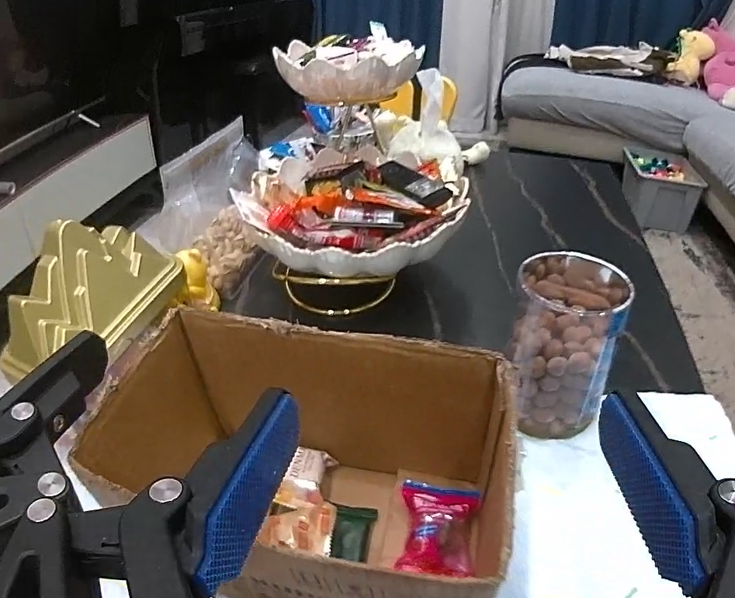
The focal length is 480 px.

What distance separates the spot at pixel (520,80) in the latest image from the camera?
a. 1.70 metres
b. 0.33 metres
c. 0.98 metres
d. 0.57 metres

a. 1.70 metres

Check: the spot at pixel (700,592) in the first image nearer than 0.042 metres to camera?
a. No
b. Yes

a. No

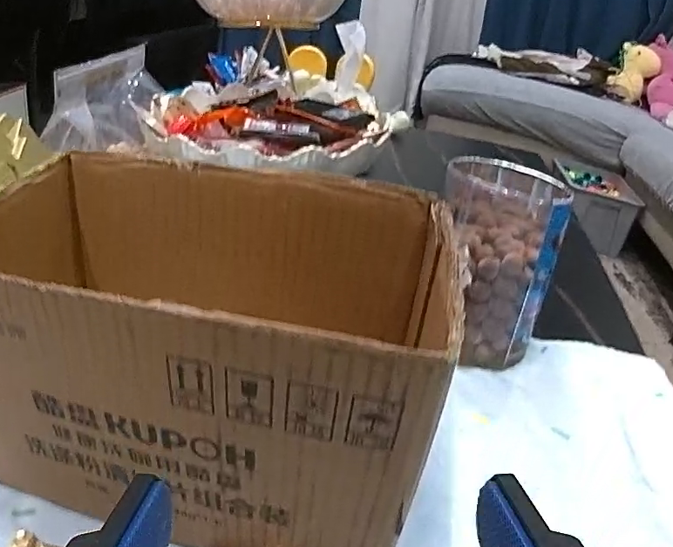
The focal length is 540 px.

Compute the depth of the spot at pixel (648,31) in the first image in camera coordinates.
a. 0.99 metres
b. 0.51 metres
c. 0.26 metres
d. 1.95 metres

d. 1.95 metres

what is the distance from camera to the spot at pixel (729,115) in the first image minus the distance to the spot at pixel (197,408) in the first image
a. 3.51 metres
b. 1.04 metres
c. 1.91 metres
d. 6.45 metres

b. 1.04 metres

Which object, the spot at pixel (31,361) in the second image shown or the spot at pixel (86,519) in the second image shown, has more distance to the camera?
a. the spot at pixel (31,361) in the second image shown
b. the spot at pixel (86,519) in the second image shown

b. the spot at pixel (86,519) in the second image shown

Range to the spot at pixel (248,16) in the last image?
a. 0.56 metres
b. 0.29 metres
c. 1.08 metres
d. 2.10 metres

a. 0.56 metres

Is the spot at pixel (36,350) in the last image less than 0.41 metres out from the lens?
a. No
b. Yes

b. Yes

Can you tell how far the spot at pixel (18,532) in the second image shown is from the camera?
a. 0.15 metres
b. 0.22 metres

b. 0.22 metres

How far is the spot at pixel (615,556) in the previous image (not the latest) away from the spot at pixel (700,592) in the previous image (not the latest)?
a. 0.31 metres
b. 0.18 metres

a. 0.31 metres

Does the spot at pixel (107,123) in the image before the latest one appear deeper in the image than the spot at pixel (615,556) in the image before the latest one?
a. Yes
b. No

a. Yes

